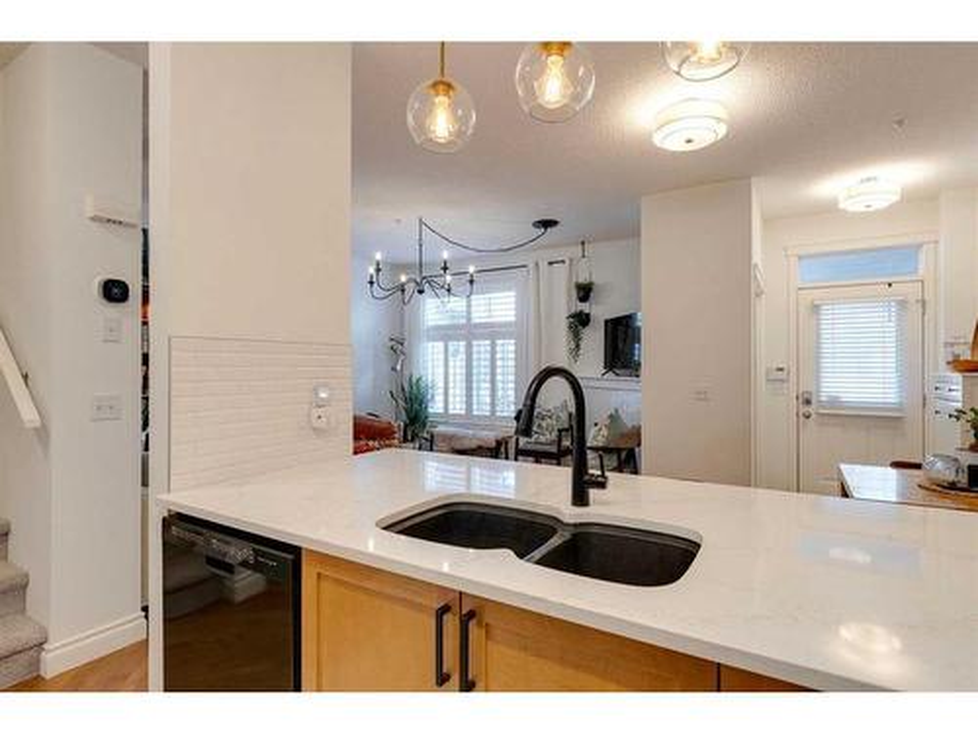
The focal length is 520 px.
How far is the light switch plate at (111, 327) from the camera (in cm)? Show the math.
Edge pixels: (111, 315), (111, 343)
Physical span ≈ 12.0 cm
Apparent span = 343 − 315 = 28 px
Depth = focal length × physical span / apparent span = 520 × 12.0 / 28 = 222.9 cm
